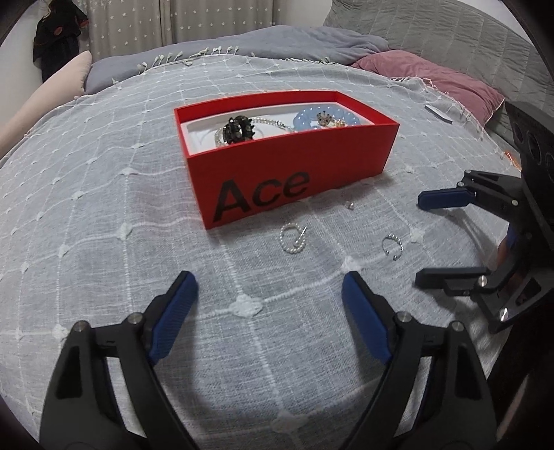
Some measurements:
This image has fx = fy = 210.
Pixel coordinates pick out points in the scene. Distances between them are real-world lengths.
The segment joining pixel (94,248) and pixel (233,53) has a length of 772 mm.
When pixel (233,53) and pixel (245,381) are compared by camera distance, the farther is pixel (233,53).
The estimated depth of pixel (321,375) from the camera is 84 mm.
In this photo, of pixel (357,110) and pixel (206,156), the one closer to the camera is pixel (206,156).
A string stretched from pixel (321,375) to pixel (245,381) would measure 38 mm.
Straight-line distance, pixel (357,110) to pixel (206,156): 174 mm.
